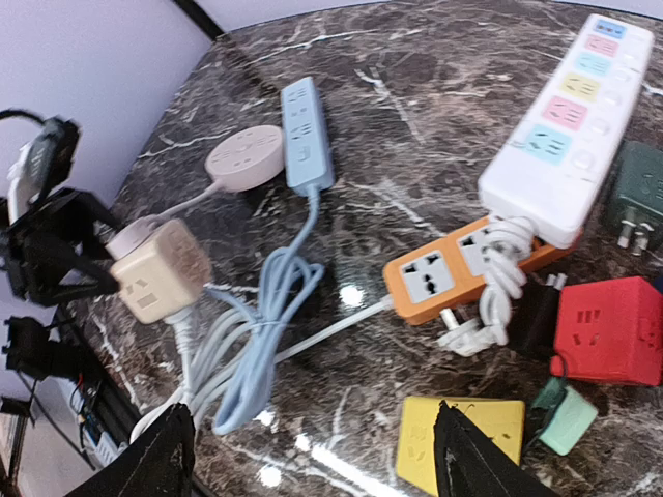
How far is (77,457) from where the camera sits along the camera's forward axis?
0.430m

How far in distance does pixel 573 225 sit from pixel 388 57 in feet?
1.080

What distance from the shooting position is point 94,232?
11.36 inches

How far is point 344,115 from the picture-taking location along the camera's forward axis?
1.337 ft

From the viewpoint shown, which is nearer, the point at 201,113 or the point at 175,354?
the point at 175,354

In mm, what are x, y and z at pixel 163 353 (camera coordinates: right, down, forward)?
(-202, 132, 409)

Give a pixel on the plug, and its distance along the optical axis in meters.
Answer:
(130,236), 0.244 meters

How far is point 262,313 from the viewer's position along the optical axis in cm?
29.6

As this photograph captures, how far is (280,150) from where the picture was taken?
1.273 feet

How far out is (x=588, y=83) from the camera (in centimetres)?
22.9

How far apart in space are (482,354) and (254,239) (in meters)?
0.270

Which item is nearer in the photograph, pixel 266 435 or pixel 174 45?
pixel 266 435

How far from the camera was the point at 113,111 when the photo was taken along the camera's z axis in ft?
2.056

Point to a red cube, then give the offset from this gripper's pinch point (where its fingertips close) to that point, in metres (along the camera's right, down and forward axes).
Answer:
(608, 331), offset (0.162, -0.005, 0.059)

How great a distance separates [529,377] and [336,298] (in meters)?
0.182

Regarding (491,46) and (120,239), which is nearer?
(120,239)

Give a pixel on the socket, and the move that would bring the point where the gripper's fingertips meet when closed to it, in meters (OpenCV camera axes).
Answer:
(160, 271), offset (-0.117, -0.036, 0.144)

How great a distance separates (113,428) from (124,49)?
0.724 m

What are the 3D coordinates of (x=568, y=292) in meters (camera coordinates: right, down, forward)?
(0.160, 0.028, 0.191)

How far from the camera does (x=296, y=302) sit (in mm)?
299

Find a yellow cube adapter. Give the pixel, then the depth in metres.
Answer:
(422, 440), 0.192 metres
